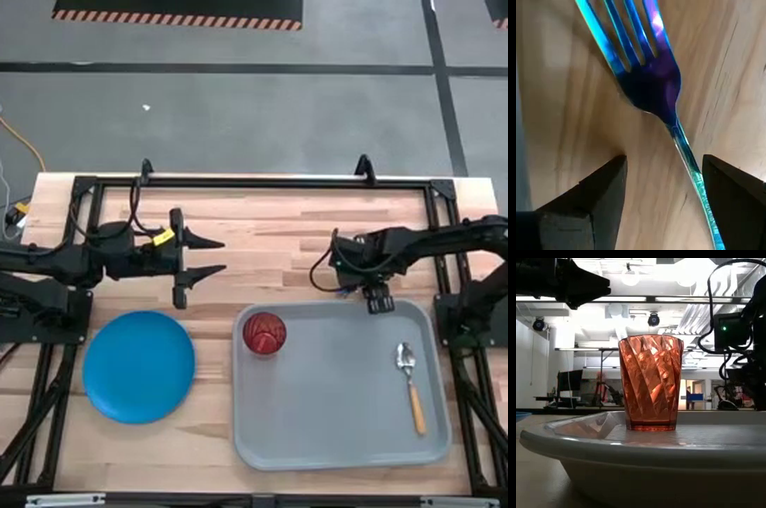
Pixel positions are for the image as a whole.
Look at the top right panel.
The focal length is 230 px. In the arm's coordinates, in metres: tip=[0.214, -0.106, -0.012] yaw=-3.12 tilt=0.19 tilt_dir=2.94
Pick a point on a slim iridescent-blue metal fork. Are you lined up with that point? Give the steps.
Slim iridescent-blue metal fork: at (648, 76)
Where the gripper would land: (667, 164)
Offset right in the picture ≈ -0.011 m
Offset up in the picture ≈ 0.044 m
Picture right, in the arm's axes = (cos(yaw), sin(yaw)) = (cos(-3.12), sin(-3.12)) = (-1.000, -0.022)
Picture up, in the arm's axes = (-sin(yaw), cos(yaw)) = (0.022, -1.000)
Move = offset right × picture right + offset up × picture up = -0.011 × (-1.000, -0.022) + 0.044 × (0.022, -1.000) = (0.012, -0.044) m
New position = tip + move = (0.214, -0.106) + (0.012, -0.044) = (0.226, -0.150) m
Distance to move = √(0.012² + (-0.044)²) = 0.046 m
Lined up (within 0.02 m)? 0.046 ≥ 0.02, so no
